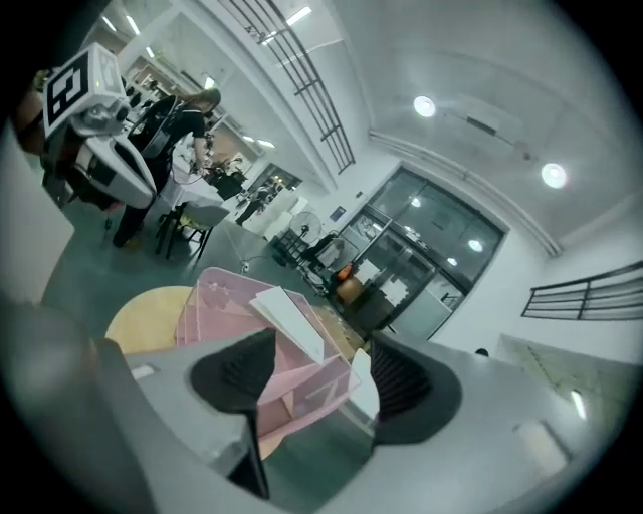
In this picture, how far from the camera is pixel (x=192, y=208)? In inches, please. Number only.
43.3

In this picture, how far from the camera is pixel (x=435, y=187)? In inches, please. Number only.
135.2

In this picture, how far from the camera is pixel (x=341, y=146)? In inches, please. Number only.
145.0

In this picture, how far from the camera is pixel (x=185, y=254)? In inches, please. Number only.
55.3

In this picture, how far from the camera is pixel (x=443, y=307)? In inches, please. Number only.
108.9

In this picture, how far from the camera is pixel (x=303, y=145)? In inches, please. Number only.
119.6

